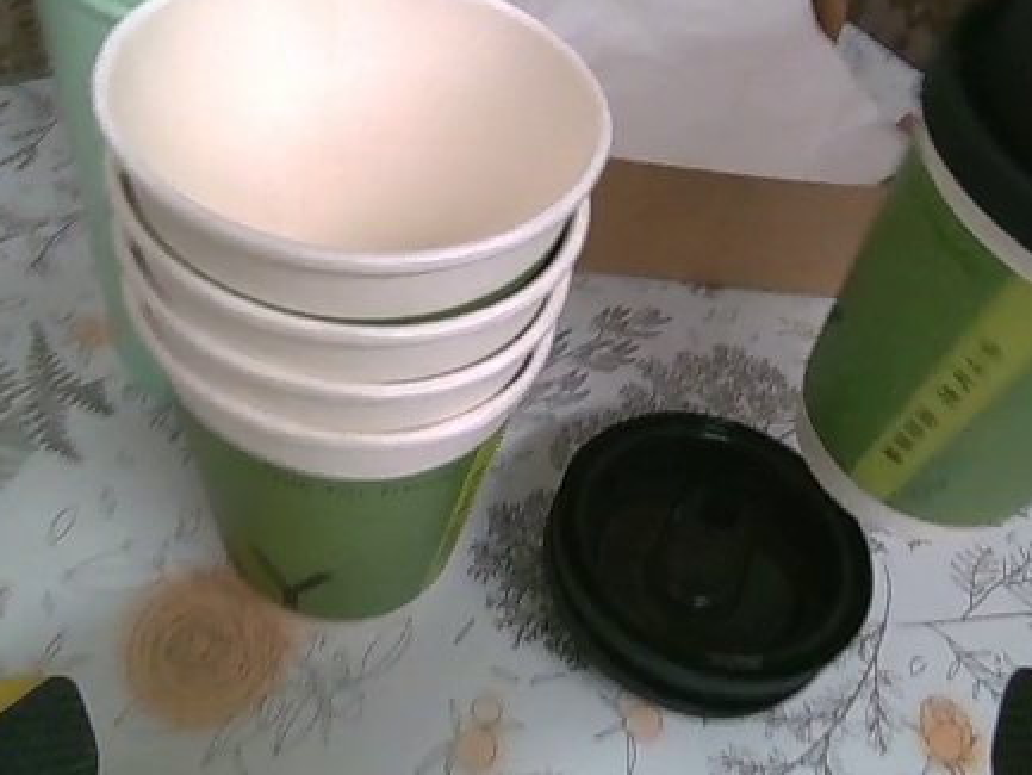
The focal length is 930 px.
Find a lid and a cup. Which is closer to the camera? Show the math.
Lid: at (709, 575), depth ≈ 26.9 cm
Cup: at (1004, 339), depth ≈ 16.9 cm
Compare the depths: 16.9 < 26.9
Closer: cup
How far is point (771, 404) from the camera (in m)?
0.345
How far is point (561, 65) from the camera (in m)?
0.177
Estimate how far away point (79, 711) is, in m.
0.094
